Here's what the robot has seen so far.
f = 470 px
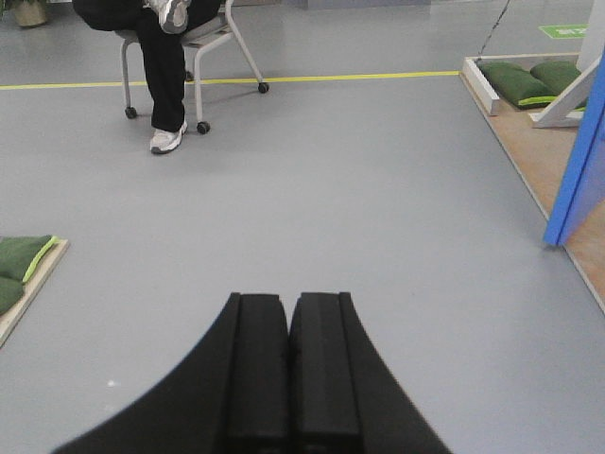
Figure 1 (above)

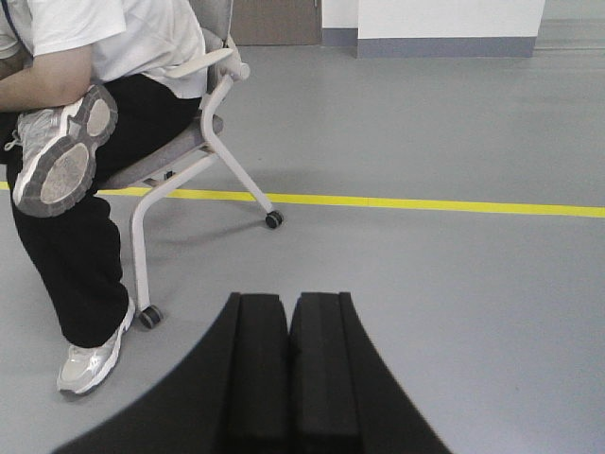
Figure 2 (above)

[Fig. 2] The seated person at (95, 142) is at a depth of 0.89 metres.
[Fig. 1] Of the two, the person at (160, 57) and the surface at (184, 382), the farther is the person at (160, 57).
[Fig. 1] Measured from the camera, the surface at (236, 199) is 1.74 metres away.
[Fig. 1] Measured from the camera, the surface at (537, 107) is 2.15 metres away.
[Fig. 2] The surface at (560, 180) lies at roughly 1.65 metres from the camera.
